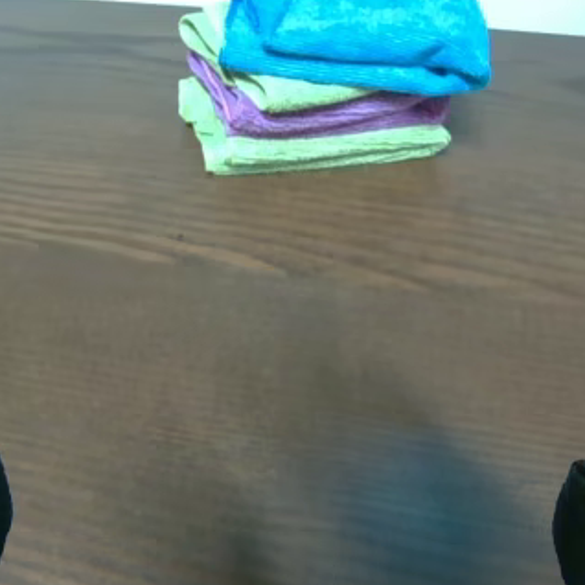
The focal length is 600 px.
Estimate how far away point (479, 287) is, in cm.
31.3
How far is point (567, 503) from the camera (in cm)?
9.3
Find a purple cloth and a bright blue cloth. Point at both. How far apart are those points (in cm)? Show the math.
Purple cloth: pixel (387, 109), depth ≈ 36.1 cm
Bright blue cloth: pixel (361, 17), depth ≈ 32.6 cm
Offset in the image plane ≈ 4.6 cm
Depth offset = 36.1 − 32.6 = 3.5 cm
Total distance = √(offset in the image plane² + depth offset²) = √(4.6² + 3.5²) = 5.8 cm
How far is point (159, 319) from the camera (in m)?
0.293
